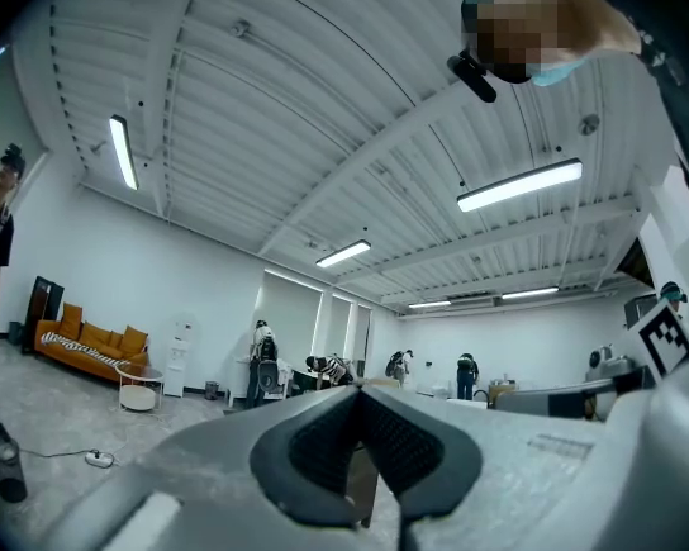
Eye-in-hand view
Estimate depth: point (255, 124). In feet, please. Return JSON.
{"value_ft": 4.4}

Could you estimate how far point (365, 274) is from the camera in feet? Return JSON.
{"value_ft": 12.2}

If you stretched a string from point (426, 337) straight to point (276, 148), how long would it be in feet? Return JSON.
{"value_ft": 17.4}

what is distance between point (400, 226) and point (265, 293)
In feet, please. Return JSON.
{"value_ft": 9.0}

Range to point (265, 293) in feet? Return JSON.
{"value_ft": 11.7}

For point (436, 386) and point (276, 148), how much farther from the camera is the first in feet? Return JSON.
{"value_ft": 7.6}

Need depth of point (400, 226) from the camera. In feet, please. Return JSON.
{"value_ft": 8.0}

